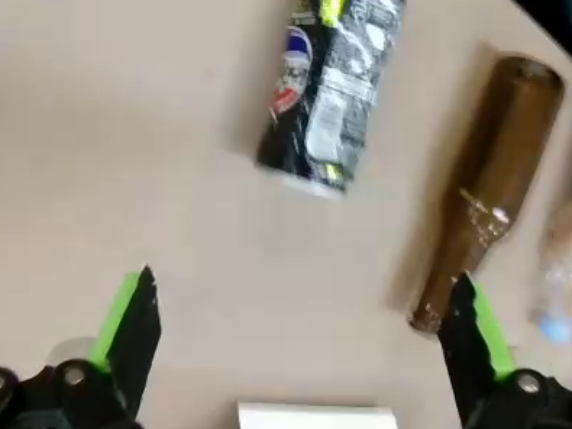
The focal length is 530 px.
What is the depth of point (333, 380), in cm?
34.7
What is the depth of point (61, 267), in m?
0.260
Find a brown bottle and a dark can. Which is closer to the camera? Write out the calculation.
Brown bottle: at (501, 151), depth ≈ 33.7 cm
Dark can: at (322, 136), depth ≈ 27.6 cm
Depths: 27.6 < 33.7
Answer: dark can
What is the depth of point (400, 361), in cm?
37.5
